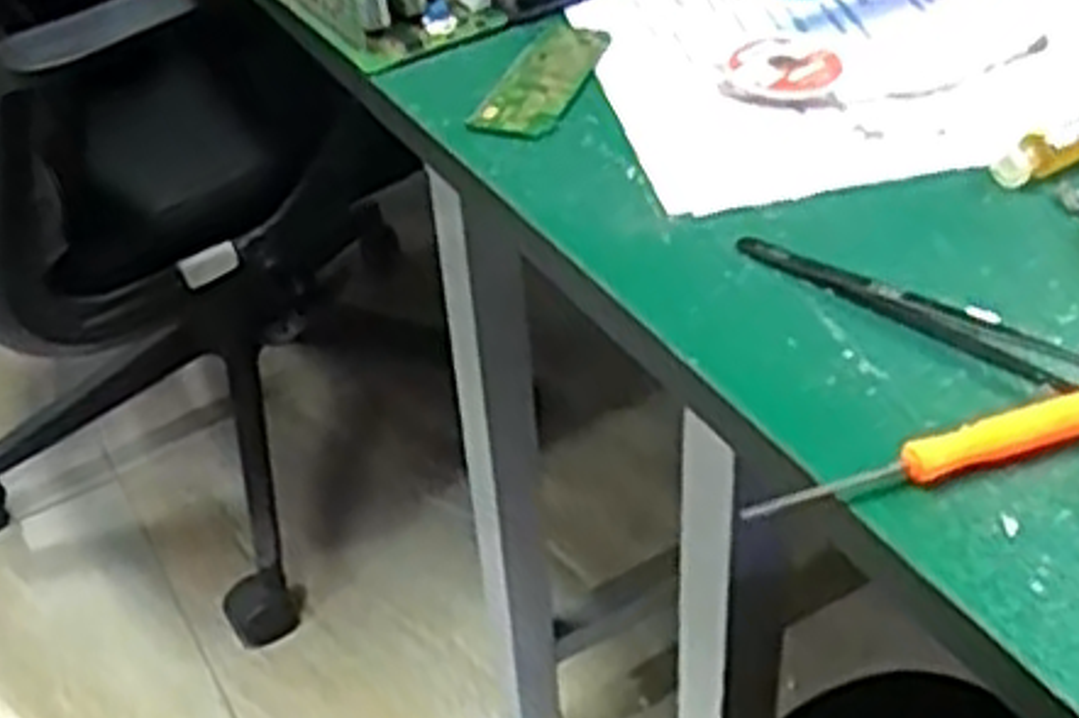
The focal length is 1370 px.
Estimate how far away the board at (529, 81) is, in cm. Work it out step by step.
Edge pixels: (586, 29), (501, 135)
Physical size ≈ 5.8 cm
Apparent size = √((586 − 501)² + (135 − 29)²) = 136 px
Depth = focal length × physical size / apparent size = 1370 × 5.8 / 136 = 58.4 cm
